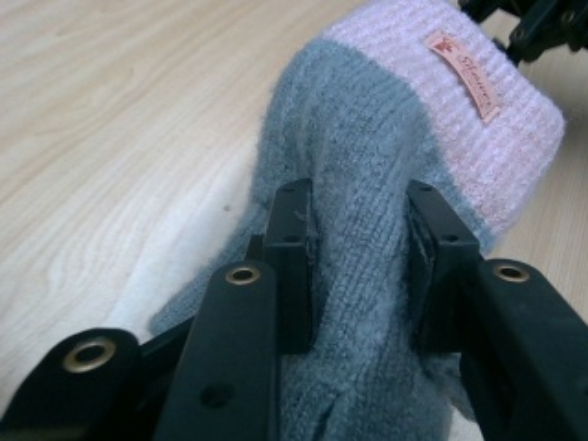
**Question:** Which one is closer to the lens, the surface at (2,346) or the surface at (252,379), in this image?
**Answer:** surface at (252,379)

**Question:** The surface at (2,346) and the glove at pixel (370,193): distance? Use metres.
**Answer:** 0.184

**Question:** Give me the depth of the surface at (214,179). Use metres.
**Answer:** 0.243

